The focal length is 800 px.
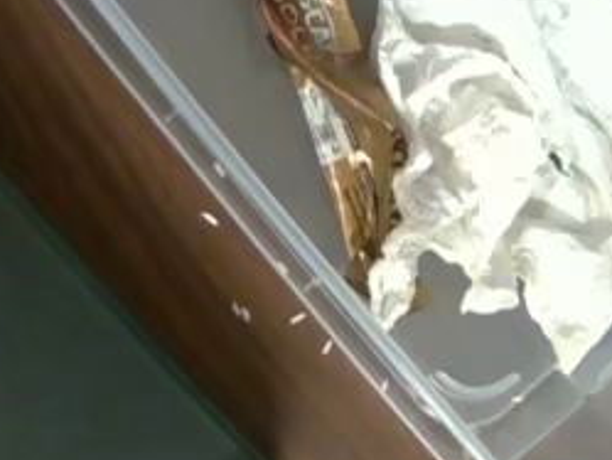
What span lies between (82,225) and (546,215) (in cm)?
18.4

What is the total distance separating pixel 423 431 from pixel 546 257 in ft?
0.30

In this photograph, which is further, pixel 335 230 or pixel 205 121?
pixel 335 230

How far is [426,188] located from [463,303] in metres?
0.06

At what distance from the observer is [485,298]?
0.32 metres

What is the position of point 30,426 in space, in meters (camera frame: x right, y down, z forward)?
(-0.101, 0.073, 0.308)

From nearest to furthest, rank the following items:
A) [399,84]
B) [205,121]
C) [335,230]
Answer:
[205,121]
[399,84]
[335,230]

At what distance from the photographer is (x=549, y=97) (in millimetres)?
319

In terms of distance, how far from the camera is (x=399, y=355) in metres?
0.25

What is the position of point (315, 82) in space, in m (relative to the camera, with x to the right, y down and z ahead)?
(0.005, -0.054, 0.295)

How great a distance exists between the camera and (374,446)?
33.9cm

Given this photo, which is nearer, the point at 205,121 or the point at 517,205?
the point at 205,121

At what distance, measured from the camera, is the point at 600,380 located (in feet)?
1.14

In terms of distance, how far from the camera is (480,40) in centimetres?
31.2

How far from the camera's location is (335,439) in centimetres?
33.5

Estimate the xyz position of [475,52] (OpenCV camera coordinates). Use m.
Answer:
(0.067, -0.069, 0.309)

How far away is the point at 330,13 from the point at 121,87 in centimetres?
8.3

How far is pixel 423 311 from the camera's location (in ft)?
1.09

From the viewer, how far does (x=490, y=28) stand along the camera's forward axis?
31.1 cm

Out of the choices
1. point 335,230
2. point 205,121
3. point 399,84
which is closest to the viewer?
point 205,121

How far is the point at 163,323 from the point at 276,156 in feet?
0.26

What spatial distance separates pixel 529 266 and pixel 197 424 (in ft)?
0.49
